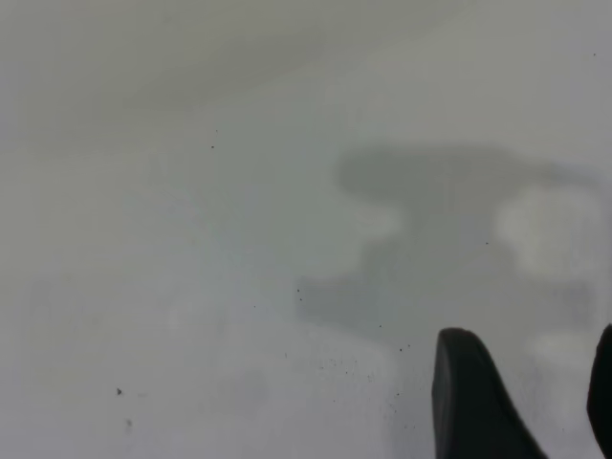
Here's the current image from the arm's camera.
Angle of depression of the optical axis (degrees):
78
